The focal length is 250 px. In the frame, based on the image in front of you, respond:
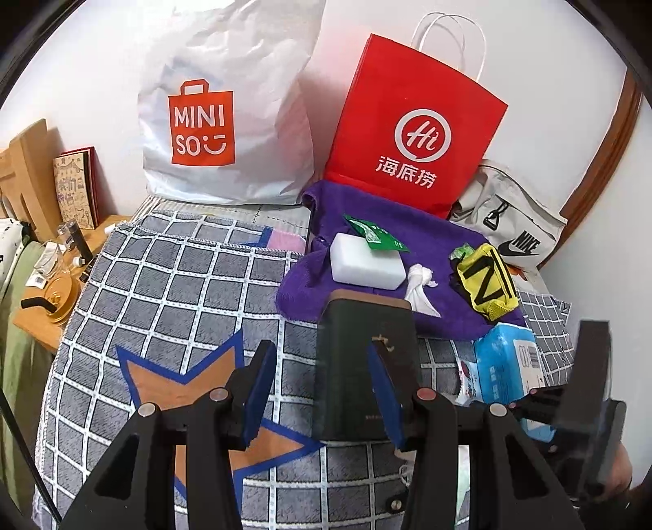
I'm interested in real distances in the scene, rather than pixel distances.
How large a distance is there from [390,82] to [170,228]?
1.102ft

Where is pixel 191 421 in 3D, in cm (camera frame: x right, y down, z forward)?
(-4.0, 4.2, 6.0)

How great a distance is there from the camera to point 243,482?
0.474 ft

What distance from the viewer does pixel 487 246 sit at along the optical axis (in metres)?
0.299

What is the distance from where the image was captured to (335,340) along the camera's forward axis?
0.602ft

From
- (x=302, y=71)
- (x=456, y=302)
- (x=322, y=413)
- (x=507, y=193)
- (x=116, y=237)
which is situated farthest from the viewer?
(x=507, y=193)

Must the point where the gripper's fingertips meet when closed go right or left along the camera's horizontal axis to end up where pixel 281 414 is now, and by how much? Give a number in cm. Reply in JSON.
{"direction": "left", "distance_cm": 3.4}

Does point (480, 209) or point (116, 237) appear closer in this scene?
point (116, 237)

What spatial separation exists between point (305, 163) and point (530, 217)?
44.6 cm

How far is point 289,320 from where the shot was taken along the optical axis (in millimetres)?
244

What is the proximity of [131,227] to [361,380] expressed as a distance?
1.034 feet

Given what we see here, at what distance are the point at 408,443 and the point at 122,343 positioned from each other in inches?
9.60

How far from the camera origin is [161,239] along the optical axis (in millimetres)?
254

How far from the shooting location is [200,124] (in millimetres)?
200

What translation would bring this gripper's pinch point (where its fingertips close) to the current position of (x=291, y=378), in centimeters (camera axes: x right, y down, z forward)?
(-2.7, 4.9, 8.0)

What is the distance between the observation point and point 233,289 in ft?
0.823

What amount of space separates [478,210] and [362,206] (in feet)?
0.781

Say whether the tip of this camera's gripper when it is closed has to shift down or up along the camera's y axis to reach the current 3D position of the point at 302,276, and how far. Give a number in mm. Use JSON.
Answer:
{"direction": "up", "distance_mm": 42}

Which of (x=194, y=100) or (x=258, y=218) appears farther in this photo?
(x=258, y=218)

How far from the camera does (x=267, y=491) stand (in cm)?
14.4

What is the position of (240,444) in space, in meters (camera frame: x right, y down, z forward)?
(-0.026, 0.051, 0.064)

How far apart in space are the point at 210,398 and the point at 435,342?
0.270m

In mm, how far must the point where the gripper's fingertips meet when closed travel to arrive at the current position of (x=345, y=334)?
58

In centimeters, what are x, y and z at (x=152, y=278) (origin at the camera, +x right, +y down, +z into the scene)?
(-18.5, -0.5, 22.8)

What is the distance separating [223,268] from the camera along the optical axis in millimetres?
263

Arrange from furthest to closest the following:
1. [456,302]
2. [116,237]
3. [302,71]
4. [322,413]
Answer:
[456,302], [116,237], [302,71], [322,413]
